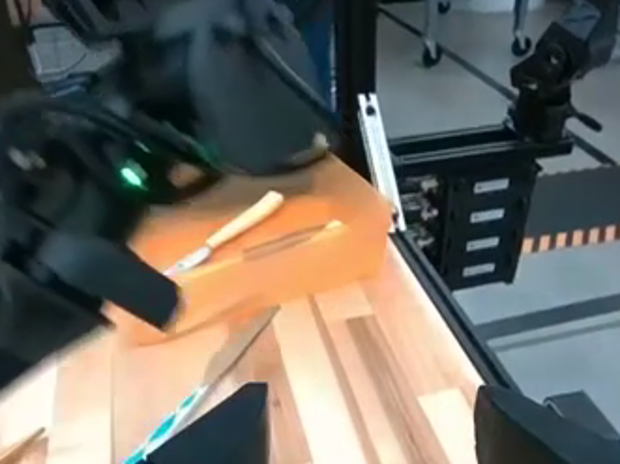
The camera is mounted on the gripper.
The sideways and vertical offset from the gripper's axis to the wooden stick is 22.1 cm to the left and 18.4 cm down.
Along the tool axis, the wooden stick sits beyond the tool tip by 26.5 cm.
